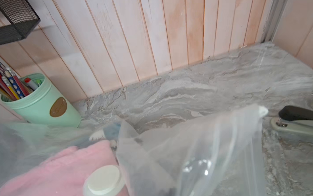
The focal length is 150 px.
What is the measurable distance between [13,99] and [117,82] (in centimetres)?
27.9

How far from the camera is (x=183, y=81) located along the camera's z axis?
51.6 cm

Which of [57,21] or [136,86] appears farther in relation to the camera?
[136,86]

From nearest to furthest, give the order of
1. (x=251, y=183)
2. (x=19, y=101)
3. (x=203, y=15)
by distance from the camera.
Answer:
(x=251, y=183)
(x=19, y=101)
(x=203, y=15)

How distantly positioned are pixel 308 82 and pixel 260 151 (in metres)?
0.279

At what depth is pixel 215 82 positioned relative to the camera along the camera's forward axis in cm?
48.4

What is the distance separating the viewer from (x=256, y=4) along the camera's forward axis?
20.08 inches

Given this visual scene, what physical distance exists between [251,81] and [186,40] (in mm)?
251

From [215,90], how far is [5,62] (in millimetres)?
605

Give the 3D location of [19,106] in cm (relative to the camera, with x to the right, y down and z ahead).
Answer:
(-31.2, 2.0, 36.9)

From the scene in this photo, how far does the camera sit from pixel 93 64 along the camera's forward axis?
518mm

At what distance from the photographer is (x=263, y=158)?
30.5cm

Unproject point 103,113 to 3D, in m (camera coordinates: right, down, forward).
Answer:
(-0.164, 0.050, 0.488)

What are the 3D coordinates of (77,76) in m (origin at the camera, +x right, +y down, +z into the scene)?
(-0.262, -0.064, 0.529)

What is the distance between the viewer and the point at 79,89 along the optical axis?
0.557 m

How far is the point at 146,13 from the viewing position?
1.517ft

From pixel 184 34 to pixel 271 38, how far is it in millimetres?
368

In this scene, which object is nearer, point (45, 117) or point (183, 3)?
point (45, 117)

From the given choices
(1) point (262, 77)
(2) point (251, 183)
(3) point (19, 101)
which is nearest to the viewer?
(2) point (251, 183)

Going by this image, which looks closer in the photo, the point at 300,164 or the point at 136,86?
the point at 300,164

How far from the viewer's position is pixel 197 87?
484 millimetres

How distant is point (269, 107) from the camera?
0.384 meters

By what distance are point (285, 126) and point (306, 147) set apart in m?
0.058
